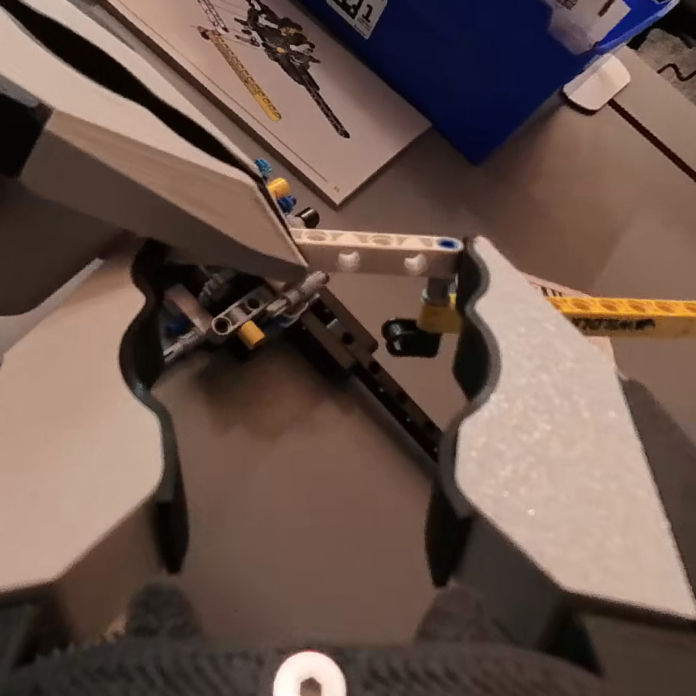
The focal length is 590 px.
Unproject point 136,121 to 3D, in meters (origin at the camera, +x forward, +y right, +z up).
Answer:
(0.105, -0.041, 0.043)

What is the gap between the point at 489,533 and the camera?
72 millimetres

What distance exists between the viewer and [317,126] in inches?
12.76

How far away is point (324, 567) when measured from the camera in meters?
0.213

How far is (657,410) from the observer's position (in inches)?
3.47

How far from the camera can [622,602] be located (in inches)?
2.60

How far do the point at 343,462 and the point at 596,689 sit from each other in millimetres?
182

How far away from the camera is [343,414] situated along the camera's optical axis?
246 millimetres

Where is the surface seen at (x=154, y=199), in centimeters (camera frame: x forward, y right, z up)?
(10.6, -3.7, 2.8)

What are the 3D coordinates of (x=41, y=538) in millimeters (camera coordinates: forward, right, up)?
(67, -35, -21)

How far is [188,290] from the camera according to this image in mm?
219

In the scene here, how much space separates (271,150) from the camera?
0.981 feet

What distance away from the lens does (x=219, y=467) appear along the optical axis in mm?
211
